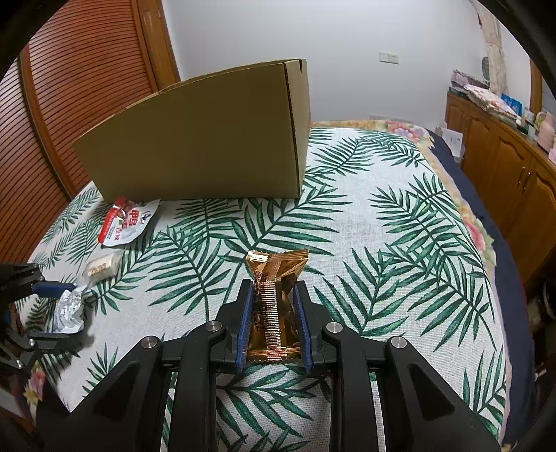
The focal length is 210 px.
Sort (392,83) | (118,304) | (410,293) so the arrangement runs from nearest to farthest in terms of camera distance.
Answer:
(410,293), (118,304), (392,83)

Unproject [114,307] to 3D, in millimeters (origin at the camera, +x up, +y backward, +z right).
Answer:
(-67, -138, -137)

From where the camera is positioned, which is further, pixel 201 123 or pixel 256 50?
pixel 256 50

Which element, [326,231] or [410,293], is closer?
[410,293]

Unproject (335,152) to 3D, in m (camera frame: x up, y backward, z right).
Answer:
(0.102, -0.259, 0.082)

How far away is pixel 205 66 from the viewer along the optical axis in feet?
5.008

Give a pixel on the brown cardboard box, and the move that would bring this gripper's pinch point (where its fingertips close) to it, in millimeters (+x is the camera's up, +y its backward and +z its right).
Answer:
(208, 139), offset (114, -36, -56)

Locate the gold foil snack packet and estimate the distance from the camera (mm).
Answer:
(275,295), 106 mm

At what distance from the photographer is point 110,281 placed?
0.160m

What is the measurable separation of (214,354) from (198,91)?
169mm

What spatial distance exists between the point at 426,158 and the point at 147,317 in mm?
1027

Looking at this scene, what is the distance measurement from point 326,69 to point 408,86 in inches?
29.18

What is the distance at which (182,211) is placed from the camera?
215 mm

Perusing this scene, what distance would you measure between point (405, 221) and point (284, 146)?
0.121m

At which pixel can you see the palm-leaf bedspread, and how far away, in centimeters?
(382,243), 14.9 centimeters

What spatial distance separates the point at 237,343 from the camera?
7.1cm

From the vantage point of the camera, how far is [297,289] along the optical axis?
0.345 feet

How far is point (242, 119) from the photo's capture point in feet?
0.484

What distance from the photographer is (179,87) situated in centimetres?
12.9

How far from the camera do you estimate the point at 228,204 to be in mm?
210
